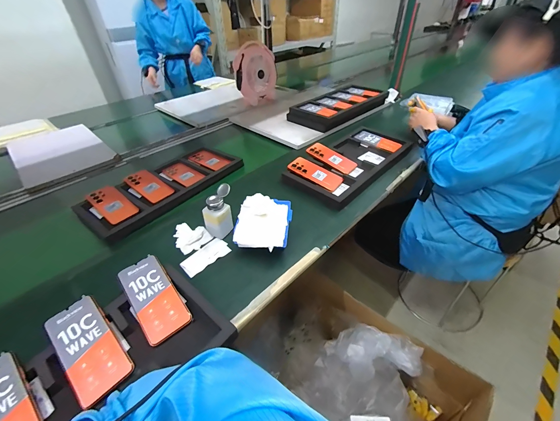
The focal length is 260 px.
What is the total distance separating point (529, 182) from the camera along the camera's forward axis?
699mm

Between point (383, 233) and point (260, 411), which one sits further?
point (383, 233)

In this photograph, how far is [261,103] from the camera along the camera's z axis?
131.5cm

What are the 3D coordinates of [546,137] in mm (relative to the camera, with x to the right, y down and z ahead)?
(645, -176, 627)

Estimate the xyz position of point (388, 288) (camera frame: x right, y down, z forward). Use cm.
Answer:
(52.0, 37.6, 124.7)

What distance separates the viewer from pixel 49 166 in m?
0.953

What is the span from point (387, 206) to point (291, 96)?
0.772 meters

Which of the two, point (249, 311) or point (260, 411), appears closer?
point (260, 411)

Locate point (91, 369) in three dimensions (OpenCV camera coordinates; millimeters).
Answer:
(-290, 243, 398)

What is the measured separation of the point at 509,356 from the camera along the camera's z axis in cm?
101.3

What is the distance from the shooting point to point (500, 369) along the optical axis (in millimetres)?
981

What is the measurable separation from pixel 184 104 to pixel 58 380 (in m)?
1.391

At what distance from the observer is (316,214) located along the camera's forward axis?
737 mm

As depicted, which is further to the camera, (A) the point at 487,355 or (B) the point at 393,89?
(B) the point at 393,89

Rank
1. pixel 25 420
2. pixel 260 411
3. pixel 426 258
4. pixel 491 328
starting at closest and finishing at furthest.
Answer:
1. pixel 260 411
2. pixel 25 420
3. pixel 426 258
4. pixel 491 328

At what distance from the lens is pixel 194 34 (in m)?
1.654

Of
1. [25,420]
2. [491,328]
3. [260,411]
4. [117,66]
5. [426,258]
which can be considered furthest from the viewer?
[117,66]

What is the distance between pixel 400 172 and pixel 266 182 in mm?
440

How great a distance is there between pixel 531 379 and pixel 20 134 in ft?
7.259

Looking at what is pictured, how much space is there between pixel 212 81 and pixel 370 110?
111.6 centimetres

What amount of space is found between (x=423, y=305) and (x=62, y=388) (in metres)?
1.275

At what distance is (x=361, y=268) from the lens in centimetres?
131.6

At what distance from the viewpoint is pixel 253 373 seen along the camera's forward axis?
0.990ft
